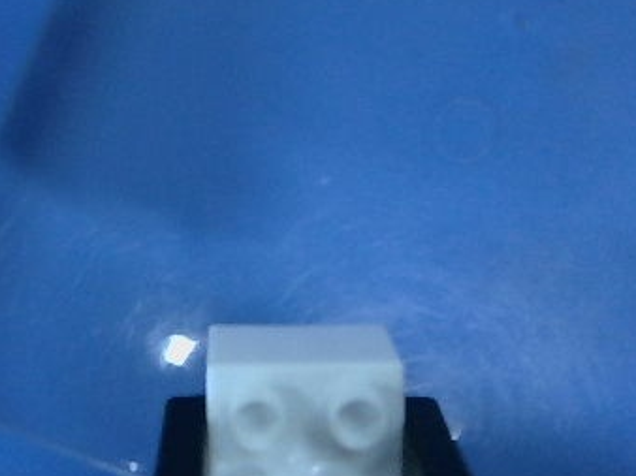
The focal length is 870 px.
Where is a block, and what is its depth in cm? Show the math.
Position in the image: (305, 399)
Edges: (207, 437), (401, 437)
Apparent span = 401 - 207 = 194 px
Actual span: about 3.2 cm
Distance from the camera = focal length * actual span / apparent span = 870 * 3.2 / 194 = 14.4 cm
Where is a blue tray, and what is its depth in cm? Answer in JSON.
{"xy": [401, 2], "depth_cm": 21.7}
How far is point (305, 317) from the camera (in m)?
0.225
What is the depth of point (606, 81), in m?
0.221
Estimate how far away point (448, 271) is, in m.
0.225
